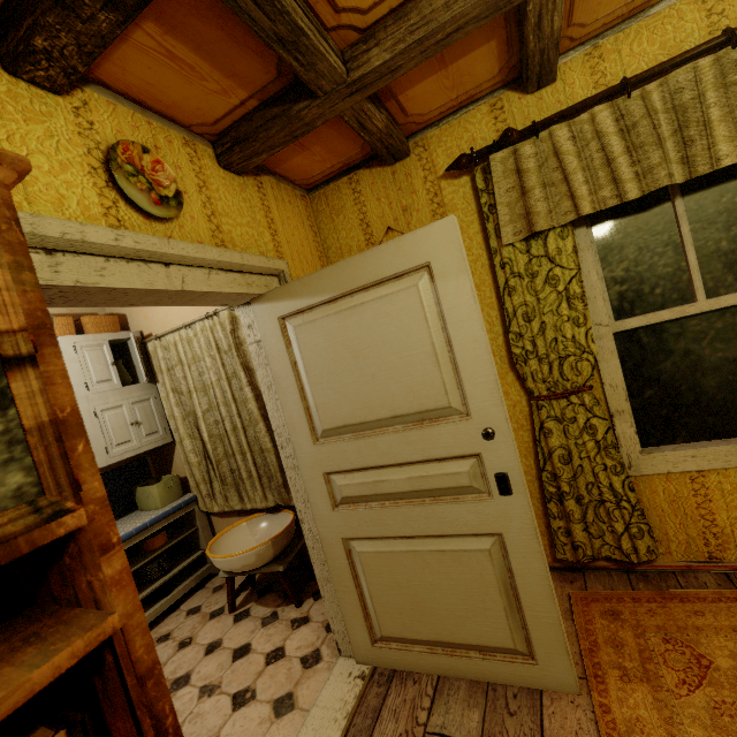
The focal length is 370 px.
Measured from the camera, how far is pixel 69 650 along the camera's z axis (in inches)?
23.6

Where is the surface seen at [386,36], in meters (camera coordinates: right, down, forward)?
(0.07, -1.32, 1.47)

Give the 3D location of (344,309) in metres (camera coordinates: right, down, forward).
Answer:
(-0.11, -0.28, 1.74)

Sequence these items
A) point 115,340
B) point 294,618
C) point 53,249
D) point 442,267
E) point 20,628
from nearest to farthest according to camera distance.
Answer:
point 20,628 < point 53,249 < point 442,267 < point 294,618 < point 115,340

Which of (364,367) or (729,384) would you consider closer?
(364,367)

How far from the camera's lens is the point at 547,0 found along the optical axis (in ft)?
4.71

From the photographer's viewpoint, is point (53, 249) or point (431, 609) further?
point (431, 609)

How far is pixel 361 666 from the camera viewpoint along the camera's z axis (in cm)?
203

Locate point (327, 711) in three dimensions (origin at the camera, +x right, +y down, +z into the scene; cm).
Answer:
(-20, 169, 182)

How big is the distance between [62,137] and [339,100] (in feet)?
3.52

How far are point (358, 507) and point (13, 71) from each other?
207 cm

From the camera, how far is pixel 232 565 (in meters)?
2.62

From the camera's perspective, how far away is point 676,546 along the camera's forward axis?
2090mm

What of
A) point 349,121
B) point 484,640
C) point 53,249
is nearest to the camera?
point 53,249

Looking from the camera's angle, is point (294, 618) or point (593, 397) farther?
point (294, 618)

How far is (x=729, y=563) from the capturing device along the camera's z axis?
2.00 metres

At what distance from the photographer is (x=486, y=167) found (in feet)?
6.77

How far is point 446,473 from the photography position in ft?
5.46

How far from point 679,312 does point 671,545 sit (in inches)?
51.7

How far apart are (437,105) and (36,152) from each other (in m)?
1.90

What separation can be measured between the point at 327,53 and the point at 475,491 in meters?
1.87

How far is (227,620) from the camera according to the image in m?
2.81

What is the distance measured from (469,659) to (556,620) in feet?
1.62
